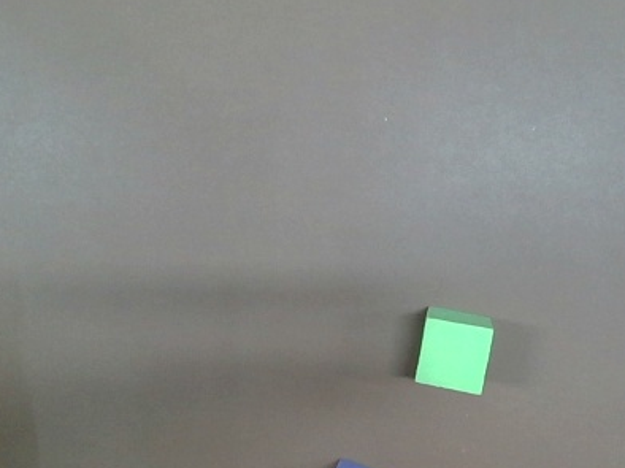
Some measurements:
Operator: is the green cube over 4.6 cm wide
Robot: Yes
